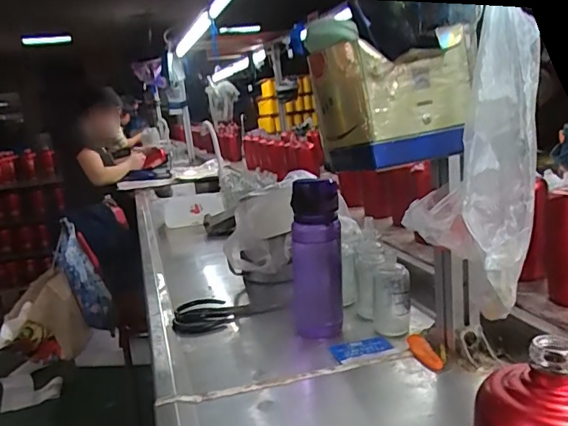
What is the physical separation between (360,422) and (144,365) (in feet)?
4.908

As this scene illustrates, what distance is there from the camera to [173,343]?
75.0 centimetres

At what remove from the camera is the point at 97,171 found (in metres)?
2.405

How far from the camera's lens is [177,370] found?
27.96 inches

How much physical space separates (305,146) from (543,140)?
759 millimetres

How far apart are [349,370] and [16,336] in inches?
42.32

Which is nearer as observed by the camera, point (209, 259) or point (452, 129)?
point (452, 129)

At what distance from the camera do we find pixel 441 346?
2.277ft

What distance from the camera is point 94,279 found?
1.442 meters

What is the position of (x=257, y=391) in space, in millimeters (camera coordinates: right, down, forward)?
(-32, 217, 620)

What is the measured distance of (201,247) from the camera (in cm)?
141.4

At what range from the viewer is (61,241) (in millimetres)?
1410

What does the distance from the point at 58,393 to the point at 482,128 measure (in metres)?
1.974

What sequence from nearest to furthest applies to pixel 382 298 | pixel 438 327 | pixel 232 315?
pixel 438 327
pixel 382 298
pixel 232 315

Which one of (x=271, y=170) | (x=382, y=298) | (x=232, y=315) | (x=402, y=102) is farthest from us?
(x=271, y=170)

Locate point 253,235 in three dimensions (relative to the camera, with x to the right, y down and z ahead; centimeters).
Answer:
(-5.6, 4.1, 92.9)

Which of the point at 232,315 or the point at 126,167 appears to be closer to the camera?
the point at 232,315

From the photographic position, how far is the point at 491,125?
491 mm

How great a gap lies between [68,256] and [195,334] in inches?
30.04

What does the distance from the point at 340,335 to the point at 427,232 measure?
9.18 inches

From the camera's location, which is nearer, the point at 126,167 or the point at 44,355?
the point at 44,355

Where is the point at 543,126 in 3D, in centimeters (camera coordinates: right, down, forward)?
(73.5, -24.5, 144.6)

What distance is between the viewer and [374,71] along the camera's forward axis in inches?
20.82
